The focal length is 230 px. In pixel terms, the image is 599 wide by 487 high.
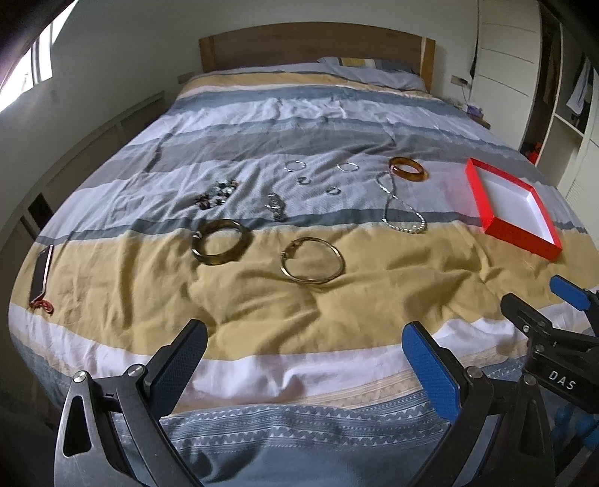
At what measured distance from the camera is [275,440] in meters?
0.127

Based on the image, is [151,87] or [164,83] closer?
[151,87]

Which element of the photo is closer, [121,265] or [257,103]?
[121,265]

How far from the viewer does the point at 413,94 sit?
103.1 centimetres

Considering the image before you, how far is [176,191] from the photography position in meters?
0.363

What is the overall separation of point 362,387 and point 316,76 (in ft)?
4.924

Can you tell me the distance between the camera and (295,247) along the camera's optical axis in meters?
0.271

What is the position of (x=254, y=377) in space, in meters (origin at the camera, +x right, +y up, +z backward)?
(-0.042, -0.103, -0.172)

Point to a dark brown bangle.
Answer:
(220, 241)

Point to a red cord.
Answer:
(43, 305)

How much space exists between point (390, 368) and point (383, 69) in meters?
1.834

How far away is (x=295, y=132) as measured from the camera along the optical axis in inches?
19.91

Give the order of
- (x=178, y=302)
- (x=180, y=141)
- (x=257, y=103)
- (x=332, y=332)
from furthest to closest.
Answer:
1. (x=257, y=103)
2. (x=180, y=141)
3. (x=178, y=302)
4. (x=332, y=332)

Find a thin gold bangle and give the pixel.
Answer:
[312, 260]

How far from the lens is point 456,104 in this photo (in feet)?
4.570

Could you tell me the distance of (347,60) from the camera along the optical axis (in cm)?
121.0

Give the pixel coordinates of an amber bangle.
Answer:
(409, 168)

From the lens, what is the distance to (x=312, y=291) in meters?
0.232

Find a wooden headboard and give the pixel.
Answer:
(314, 45)

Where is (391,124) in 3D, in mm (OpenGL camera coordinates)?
(265, 395, -583)

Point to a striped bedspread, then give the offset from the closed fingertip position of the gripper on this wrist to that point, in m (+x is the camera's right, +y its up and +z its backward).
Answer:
(261, 306), offset (-0.042, -0.017, -0.091)

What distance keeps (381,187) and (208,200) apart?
0.280 m

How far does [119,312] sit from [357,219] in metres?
0.335
